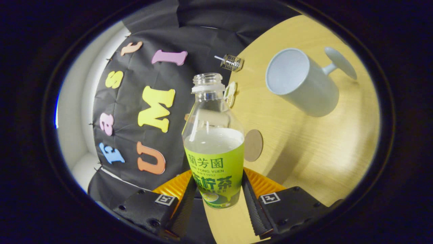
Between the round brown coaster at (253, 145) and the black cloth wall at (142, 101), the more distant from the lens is the black cloth wall.
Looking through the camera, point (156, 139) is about 72.4 centimeters away.
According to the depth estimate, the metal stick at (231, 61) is 47.2 centimeters from the camera.
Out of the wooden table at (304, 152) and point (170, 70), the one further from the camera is point (170, 70).
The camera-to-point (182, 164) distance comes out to 77.1 centimeters.
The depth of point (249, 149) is 31.9 centimeters.
